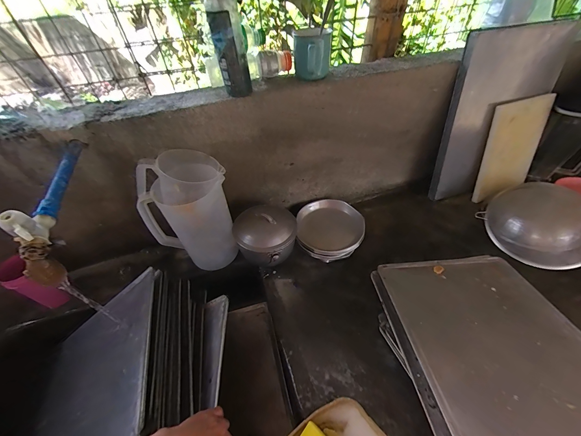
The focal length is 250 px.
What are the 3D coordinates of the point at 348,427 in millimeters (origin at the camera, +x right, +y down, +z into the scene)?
(99, 356, 431)

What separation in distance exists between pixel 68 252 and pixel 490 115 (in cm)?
116.8

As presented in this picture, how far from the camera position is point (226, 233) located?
2.184 ft

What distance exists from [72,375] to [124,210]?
0.383m

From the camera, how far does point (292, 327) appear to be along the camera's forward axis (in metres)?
0.591

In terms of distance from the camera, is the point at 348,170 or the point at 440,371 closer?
the point at 440,371

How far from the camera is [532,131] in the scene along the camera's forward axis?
28.43 inches

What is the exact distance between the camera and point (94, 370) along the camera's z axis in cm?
52.3

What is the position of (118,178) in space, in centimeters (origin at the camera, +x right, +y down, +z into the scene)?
(-39.3, -9.0, 58.1)

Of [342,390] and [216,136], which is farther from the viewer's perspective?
[216,136]

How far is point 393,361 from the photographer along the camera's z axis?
20.70 inches

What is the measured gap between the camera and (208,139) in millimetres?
574

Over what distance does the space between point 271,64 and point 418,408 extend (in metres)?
0.750

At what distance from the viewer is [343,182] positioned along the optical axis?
31.53 inches

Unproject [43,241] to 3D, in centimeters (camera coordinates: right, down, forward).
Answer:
(-35.2, 3.3, 36.2)

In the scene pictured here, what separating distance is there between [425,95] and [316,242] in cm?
48.7

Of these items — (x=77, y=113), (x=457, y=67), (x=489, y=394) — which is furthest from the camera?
(x=457, y=67)

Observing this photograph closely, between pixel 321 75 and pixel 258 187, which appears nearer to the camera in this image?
pixel 321 75

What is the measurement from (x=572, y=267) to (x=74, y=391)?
117.6 centimetres

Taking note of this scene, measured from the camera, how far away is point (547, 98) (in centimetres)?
69.8

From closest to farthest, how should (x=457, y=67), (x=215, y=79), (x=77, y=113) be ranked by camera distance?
(x=77, y=113), (x=215, y=79), (x=457, y=67)

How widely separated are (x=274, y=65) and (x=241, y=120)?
14.2cm

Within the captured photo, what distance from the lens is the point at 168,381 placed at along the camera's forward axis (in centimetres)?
45.7
